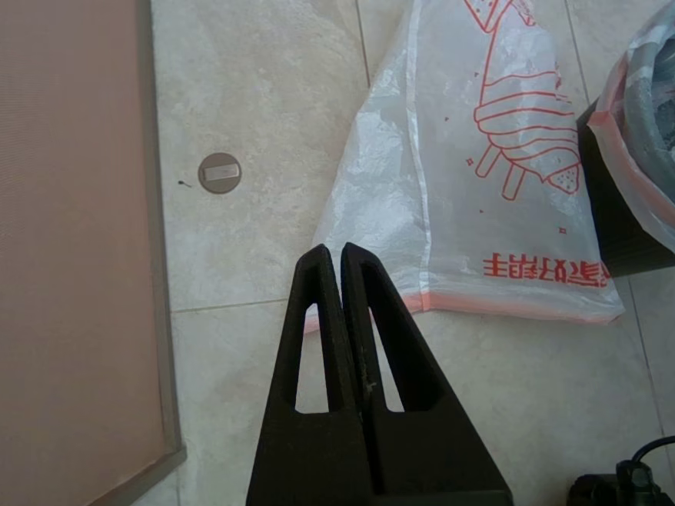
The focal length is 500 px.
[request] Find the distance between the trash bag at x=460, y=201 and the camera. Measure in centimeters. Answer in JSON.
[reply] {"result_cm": 57.6}
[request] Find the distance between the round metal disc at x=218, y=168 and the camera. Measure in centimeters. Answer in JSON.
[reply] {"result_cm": 69.9}
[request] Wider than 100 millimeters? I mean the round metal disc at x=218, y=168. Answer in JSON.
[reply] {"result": false}
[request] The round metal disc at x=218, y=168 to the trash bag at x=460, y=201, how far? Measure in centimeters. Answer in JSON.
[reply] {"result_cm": 32.6}
